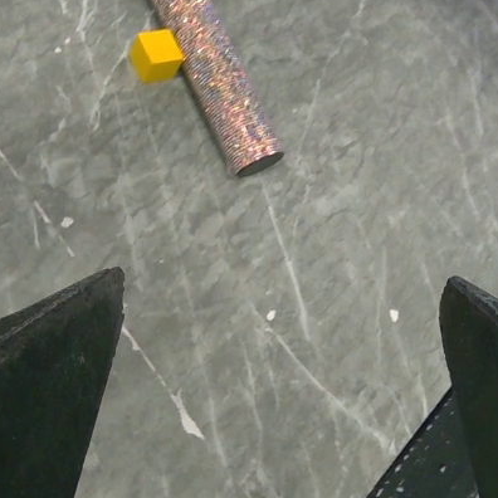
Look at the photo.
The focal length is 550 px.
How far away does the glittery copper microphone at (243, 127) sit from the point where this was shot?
0.370 metres, roughly.
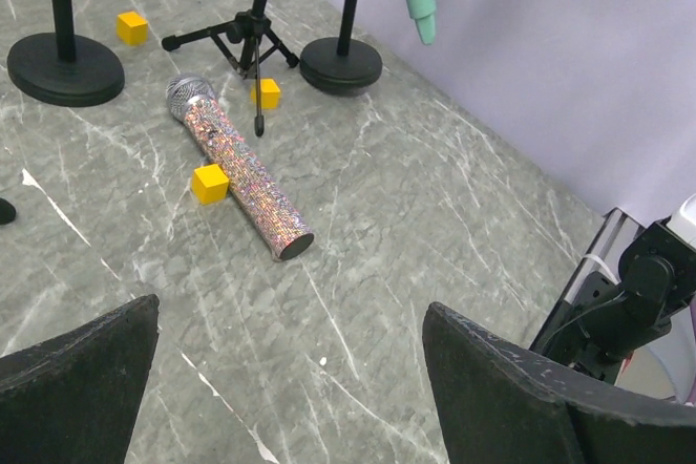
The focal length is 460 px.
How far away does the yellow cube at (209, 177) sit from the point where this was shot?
0.423 metres, roughly.
